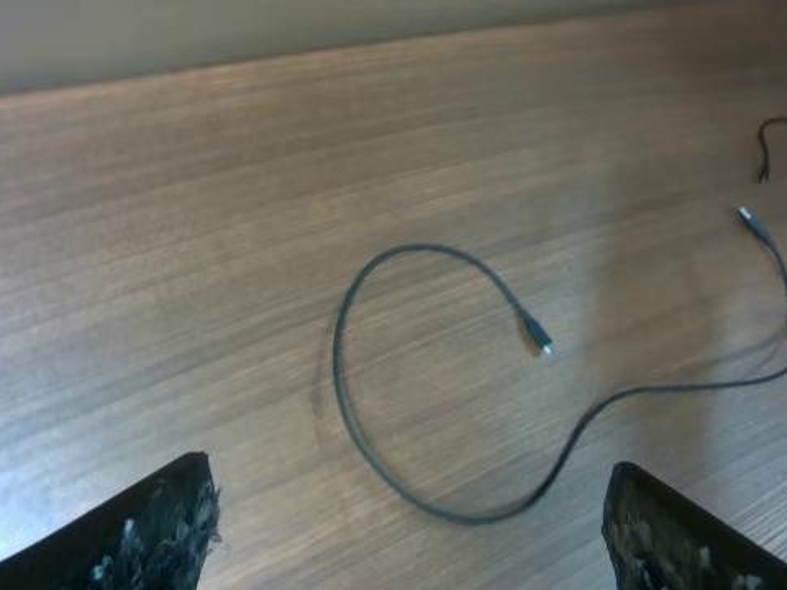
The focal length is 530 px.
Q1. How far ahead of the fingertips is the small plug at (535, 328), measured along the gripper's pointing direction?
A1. 31.2 cm ahead.

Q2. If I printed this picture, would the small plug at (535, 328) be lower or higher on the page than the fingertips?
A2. The small plug at (535, 328) is higher in the picture.

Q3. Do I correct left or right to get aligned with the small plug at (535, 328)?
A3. Going by the photo, right.

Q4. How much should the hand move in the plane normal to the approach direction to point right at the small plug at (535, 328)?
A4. Move the gripper 9.7 cm right and 14.5 cm down.

